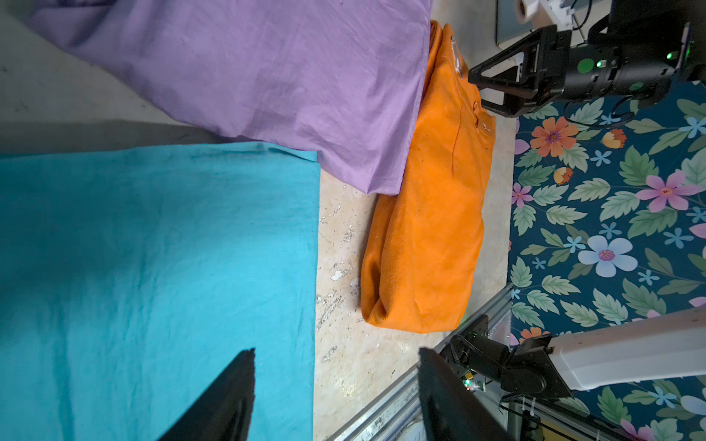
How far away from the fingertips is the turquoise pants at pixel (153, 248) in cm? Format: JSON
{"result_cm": 11}

